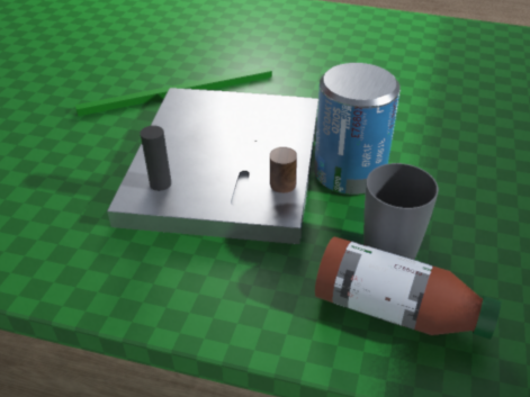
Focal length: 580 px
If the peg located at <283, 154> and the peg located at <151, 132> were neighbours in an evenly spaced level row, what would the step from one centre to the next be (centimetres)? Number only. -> 11.6
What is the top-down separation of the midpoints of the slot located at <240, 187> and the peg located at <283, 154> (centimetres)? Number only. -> 4.0
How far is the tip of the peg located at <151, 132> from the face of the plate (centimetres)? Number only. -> 6.0
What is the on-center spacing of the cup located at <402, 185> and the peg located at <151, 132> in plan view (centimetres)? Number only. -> 22.3
